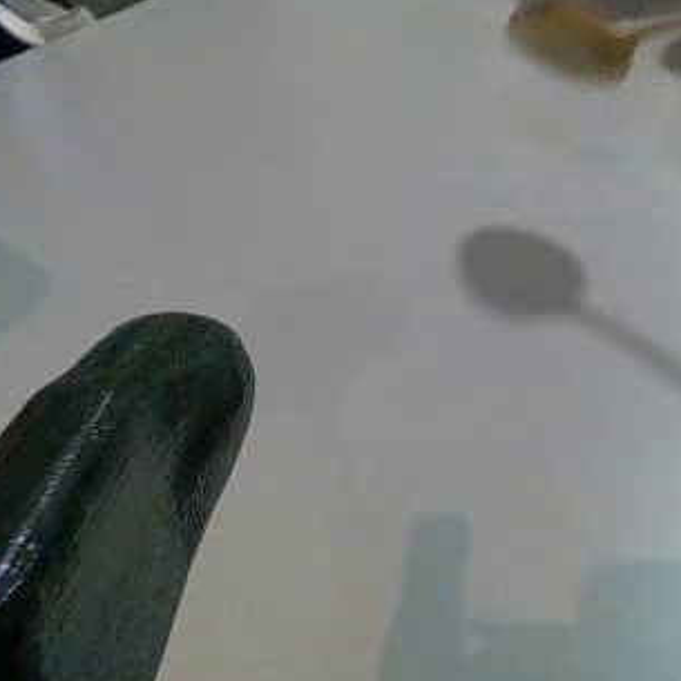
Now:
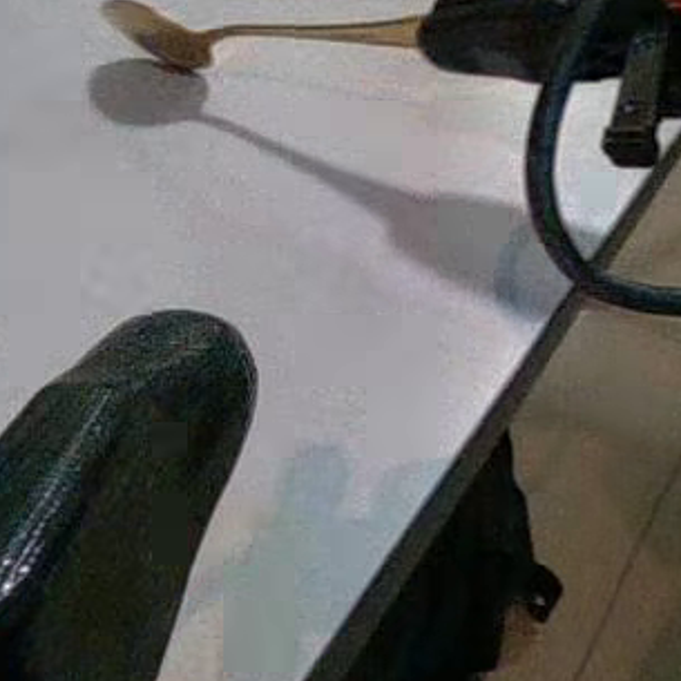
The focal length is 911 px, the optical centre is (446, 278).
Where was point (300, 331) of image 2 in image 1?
[635, 430]
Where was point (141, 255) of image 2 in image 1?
[478, 348]
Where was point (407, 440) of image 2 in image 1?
out of view
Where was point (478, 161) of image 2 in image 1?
out of view
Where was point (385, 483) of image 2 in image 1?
out of view
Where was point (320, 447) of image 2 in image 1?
[666, 547]
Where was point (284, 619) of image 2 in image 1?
out of view
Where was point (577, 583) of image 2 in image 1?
out of view
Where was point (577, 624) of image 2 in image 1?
out of view
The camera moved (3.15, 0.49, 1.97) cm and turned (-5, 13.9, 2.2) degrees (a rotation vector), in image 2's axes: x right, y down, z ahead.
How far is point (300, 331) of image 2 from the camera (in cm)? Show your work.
Same point in image 1: (635, 430)
Lens distortion: small
Without the rotation = (635, 430) rotated by (5, -13.9, -2.2) degrees = (414, 344)
Shift in x = 414 - 300 = 114 px
Pixels from centre = 414 - 446 = -32 px
Depth = (focal length * move right - pixels from centre * move ahead) / shift = (911 * 3.15 - (-32) * 1.97) / 114 = (2869.65 - (-63.04)) / 114 = 2932.69 / 114 = 25.7 cm
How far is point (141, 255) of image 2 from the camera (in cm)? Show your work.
Same point in image 1: (478, 348)
Lens distortion: small
Without the rotation = (478, 348) rotated by (5, -13.9, -2.2) degrees = (256, 272)
Shift in x = 256 - 141 = 115 px
Pixels from centre = 256 - 446 = -190 px
Depth = (focal length * move right - pixels from centre * move ahead) / shift = (911 * 3.15 - (-190) * 1.97) / 115 = (2869.65 - (-374.3)) / 115 = 3243.95 / 115 = 28.2 cm
